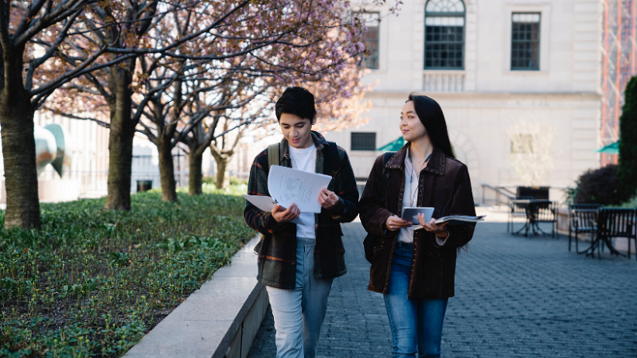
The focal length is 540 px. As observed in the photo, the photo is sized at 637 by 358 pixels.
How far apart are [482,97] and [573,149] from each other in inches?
218

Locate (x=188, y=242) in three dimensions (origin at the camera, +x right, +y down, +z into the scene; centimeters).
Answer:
(-178, 86, 738)

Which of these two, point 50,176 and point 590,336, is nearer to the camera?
point 590,336

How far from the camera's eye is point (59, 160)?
18531 millimetres

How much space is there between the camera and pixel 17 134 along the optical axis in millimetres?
7500

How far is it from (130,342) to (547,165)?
26158 mm

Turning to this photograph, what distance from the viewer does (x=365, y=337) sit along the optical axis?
5.19 m

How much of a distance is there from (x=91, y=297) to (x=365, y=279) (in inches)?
180

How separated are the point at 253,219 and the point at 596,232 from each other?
30.7 feet

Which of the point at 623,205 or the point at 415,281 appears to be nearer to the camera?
the point at 415,281

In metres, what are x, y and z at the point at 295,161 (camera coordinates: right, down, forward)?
(-0.13, -0.10, 3.16)

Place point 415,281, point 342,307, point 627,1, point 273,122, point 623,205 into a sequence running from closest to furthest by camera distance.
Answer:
point 415,281 → point 342,307 → point 623,205 → point 273,122 → point 627,1

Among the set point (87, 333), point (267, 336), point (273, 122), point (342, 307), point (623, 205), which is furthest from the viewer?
point (273, 122)

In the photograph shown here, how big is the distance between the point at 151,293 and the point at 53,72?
28.1ft

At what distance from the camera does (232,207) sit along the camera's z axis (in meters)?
14.7

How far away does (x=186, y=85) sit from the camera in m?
16.7

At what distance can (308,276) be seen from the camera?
3.09 metres

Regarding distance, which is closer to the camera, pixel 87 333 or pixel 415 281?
pixel 415 281

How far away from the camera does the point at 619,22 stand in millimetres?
52500

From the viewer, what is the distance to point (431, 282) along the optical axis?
295 cm

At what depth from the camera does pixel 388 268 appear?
302 centimetres

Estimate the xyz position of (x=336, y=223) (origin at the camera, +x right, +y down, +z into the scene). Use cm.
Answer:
(10, 26, 313)

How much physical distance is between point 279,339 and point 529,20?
30.4 metres
